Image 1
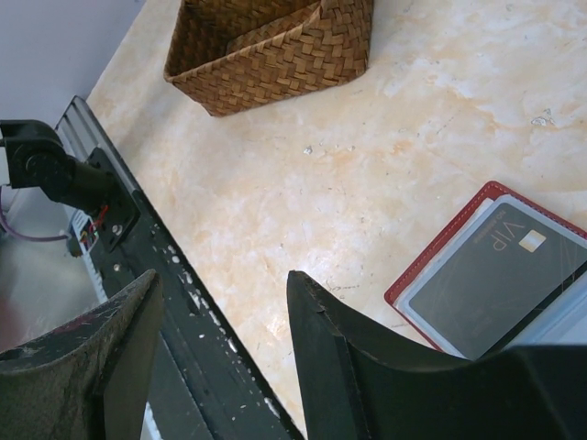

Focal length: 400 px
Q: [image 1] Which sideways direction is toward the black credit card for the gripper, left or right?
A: right
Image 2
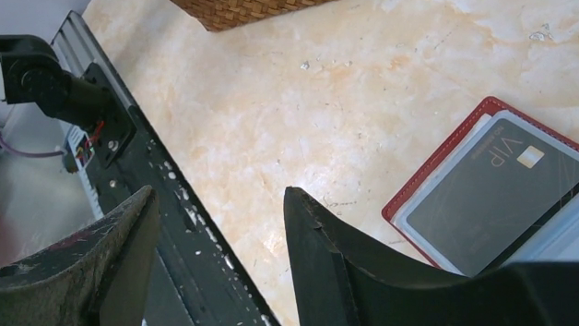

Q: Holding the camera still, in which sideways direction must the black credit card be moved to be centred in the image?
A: left
